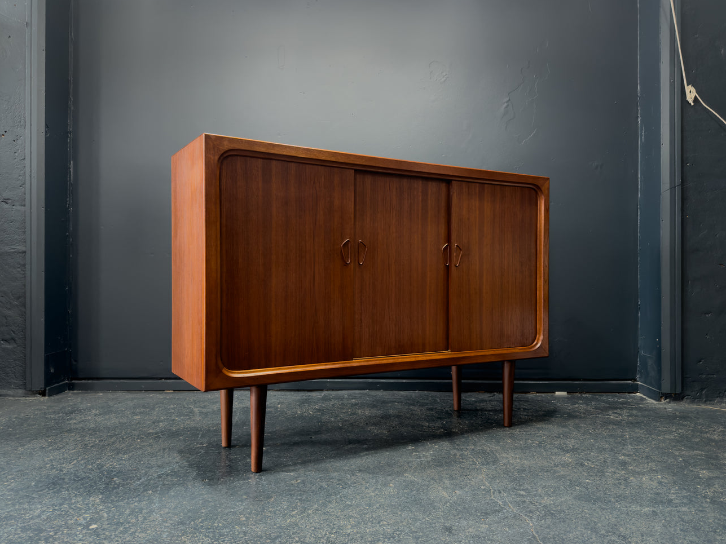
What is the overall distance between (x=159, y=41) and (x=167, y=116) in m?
0.41

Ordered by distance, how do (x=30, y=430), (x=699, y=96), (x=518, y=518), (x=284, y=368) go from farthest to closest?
(x=699, y=96) → (x=30, y=430) → (x=284, y=368) → (x=518, y=518)

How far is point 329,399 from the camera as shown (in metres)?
2.20

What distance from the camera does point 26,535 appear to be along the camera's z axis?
38.5 inches

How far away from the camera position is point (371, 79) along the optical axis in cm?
243

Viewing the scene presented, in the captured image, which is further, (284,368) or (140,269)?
(140,269)

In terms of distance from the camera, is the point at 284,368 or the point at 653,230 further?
the point at 653,230

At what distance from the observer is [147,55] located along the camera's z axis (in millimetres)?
2380

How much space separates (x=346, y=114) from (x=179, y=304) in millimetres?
1463

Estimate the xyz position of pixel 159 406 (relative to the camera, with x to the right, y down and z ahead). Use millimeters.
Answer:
(-960, 637, 2036)

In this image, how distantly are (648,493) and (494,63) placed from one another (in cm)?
215

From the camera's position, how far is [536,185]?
6.13 feet

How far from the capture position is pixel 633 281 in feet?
8.04

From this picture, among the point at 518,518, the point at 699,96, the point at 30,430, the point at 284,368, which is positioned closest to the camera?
the point at 518,518

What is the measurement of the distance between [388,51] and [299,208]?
1.45 meters

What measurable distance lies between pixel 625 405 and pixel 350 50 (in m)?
2.32

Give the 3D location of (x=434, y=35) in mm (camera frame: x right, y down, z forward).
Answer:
(393, -1304, 2443)

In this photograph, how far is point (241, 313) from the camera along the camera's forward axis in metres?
1.34

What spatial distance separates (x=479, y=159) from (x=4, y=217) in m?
2.52

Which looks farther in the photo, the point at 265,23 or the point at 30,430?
the point at 265,23

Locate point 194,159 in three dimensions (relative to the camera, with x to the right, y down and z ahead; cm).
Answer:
(-52, -34, 133)

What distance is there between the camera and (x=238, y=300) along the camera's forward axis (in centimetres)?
134

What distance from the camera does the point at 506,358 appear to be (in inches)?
70.5
